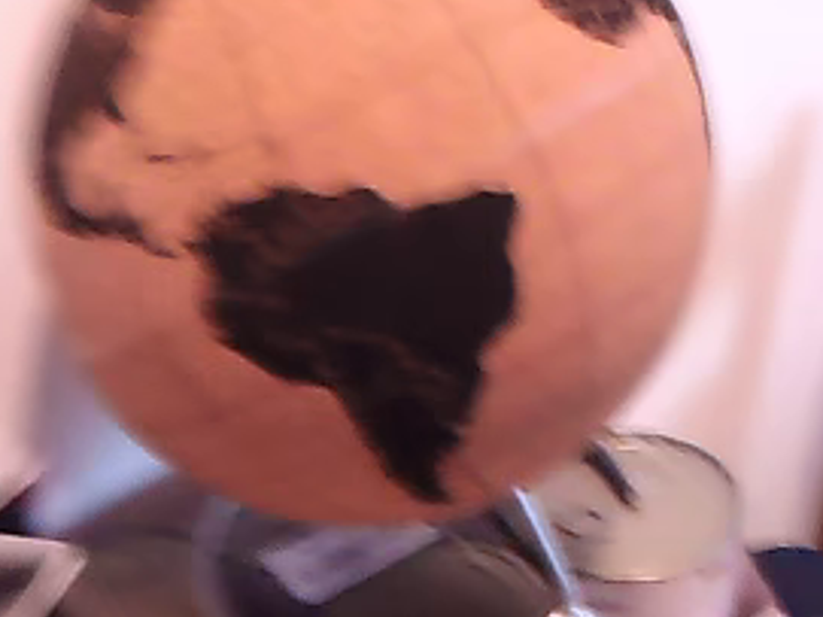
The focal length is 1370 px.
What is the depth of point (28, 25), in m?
0.51
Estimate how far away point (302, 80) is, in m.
0.36
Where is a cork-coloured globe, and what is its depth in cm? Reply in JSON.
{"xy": [375, 171], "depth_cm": 36.0}
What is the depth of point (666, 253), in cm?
39.4
